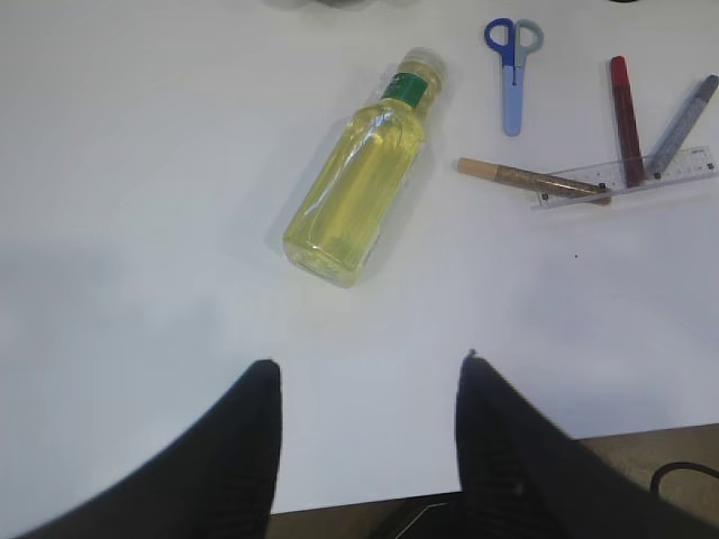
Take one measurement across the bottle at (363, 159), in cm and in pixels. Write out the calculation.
Actual size: about 5.8 cm
Edges: (334, 145), (404, 179)
Size in pixels = sqrt((404 - 334)^2 + (179 - 145)^2) = 78 px
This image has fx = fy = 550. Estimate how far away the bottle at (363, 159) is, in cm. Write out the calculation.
Depth = focal length * actual size / size in pixels = 550 * 5.8 / 78 = 40.9 cm
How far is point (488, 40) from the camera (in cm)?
51.5
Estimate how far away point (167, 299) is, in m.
0.42
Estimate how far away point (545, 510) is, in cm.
6.8
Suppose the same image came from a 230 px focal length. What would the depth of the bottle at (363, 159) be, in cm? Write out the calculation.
Depth = focal length * actual size / size in pixels = 230 * 5.8 / 78 = 17.1 cm
